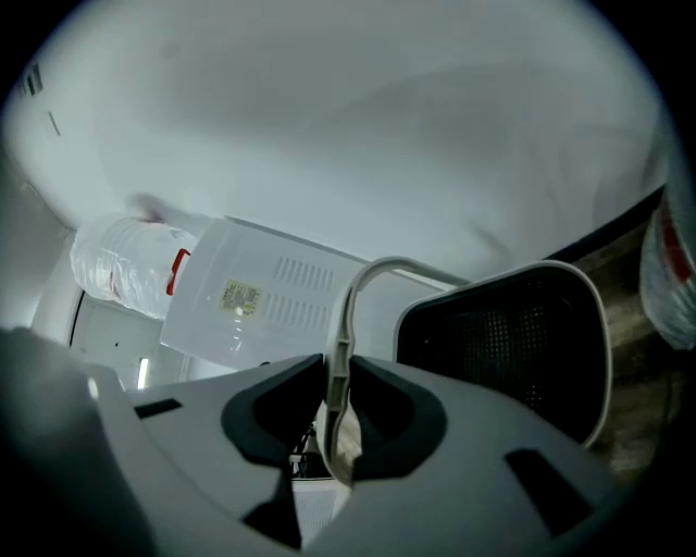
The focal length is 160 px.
The surface at 473,169 sits 14.1 cm from the camera.
In camera coordinates, the surface at 302,215 has a depth of 26.4 cm.
Of the surface at 351,185 and the surface at 247,331, the camera is closer to the surface at 351,185.
The camera's distance to the surface at 288,177 comes out to 19.6 cm.
From the lens, the surface at 272,336 is about 25.8 cm away.
A straight line from the surface at 272,336 to the surface at 218,370 would be 11.3 cm long.
The actual distance between the surface at 473,169 and the surface at 288,177 is close to 23.2 cm.
